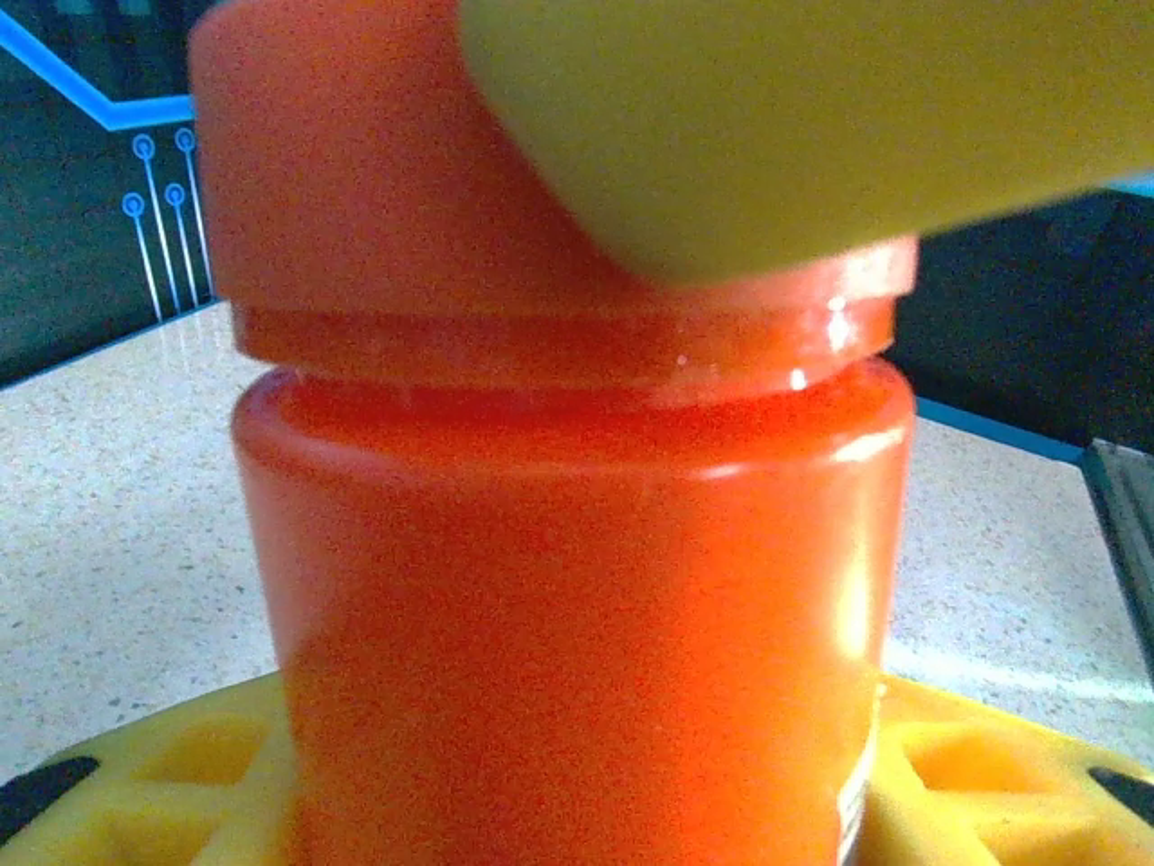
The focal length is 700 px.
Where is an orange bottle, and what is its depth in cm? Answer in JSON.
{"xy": [574, 506], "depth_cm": 4.2}
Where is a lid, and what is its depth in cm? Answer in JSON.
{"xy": [390, 244], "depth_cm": 4.1}
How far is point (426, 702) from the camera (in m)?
0.047
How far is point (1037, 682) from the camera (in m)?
0.371
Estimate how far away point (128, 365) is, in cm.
50.1
